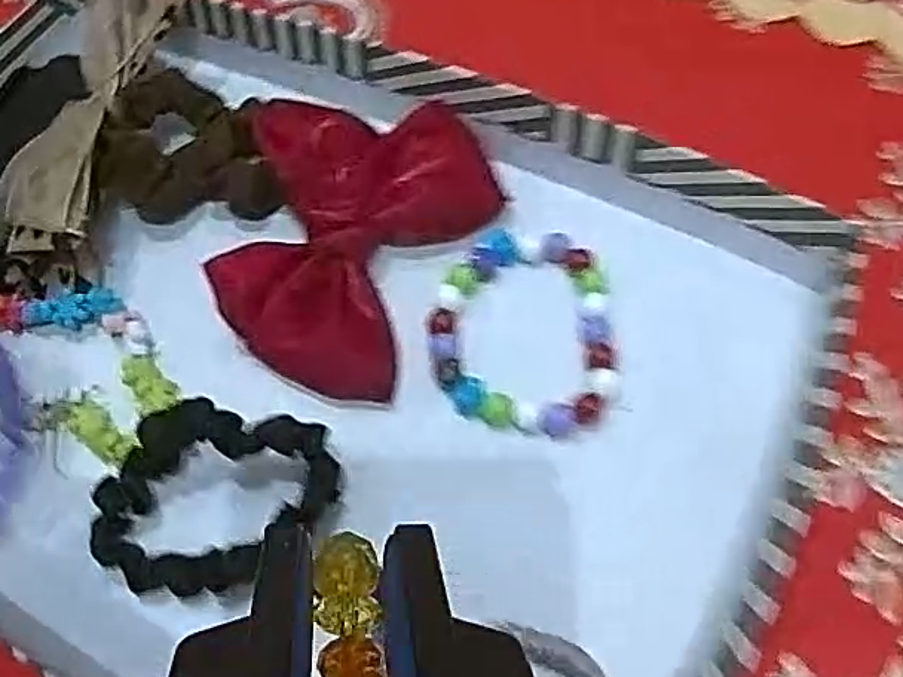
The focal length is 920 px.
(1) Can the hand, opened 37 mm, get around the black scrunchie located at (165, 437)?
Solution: No.
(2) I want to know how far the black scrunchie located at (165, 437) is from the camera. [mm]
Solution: 256 mm.
